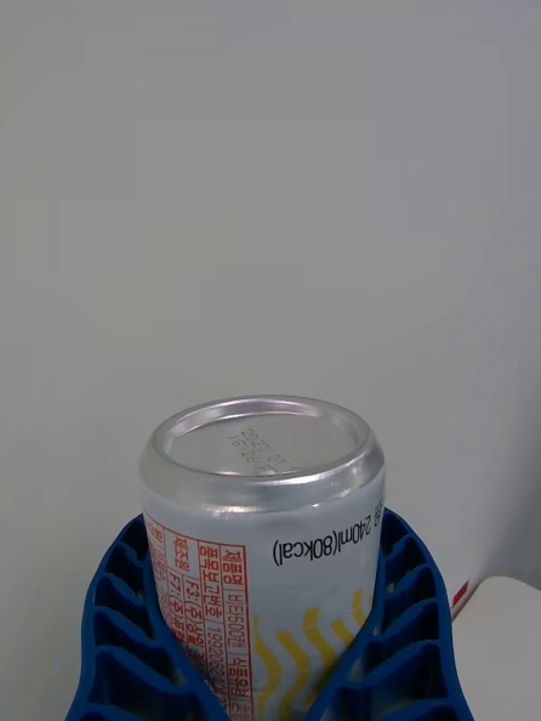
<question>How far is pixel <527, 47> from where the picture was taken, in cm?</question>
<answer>38.7 centimetres</answer>
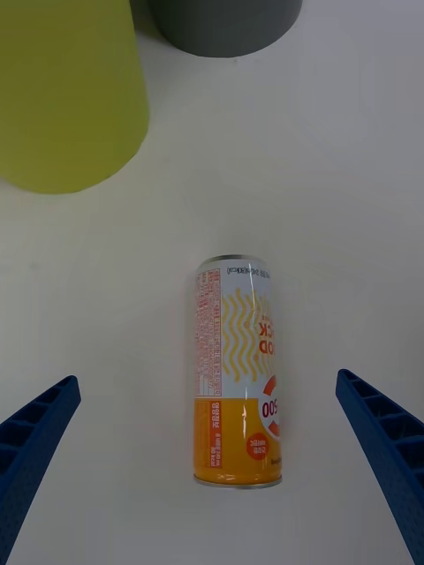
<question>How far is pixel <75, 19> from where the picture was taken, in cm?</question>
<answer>18.9 centimetres</answer>
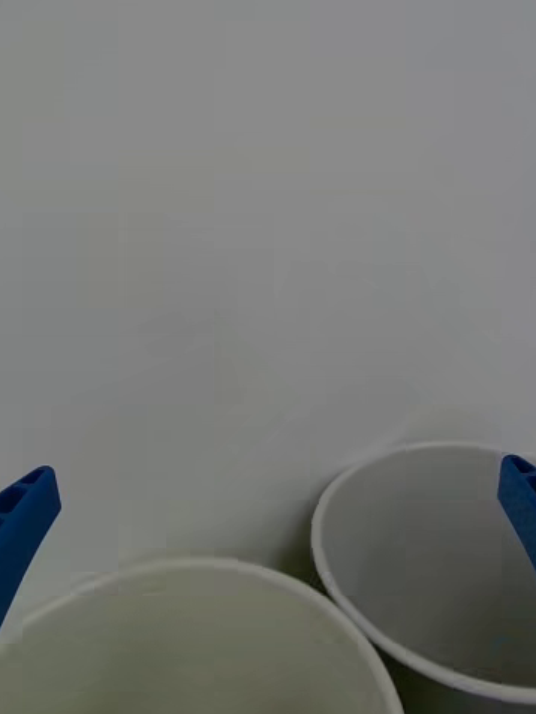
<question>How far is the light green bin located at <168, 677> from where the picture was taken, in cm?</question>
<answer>35.7 centimetres</answer>
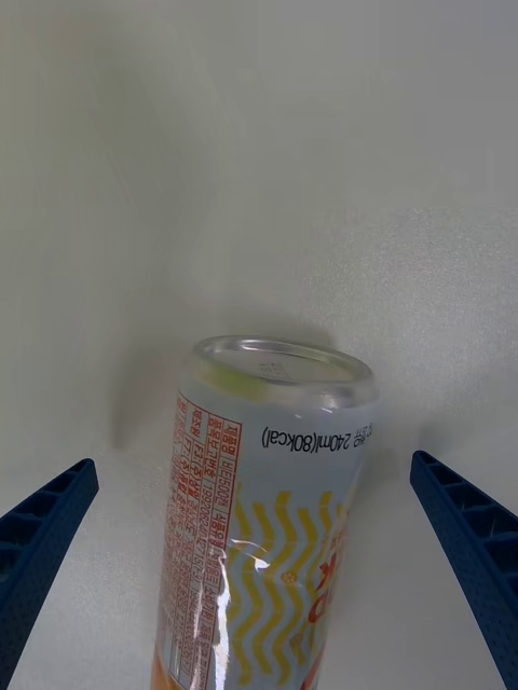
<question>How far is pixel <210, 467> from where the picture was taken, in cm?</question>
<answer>9.7 centimetres</answer>
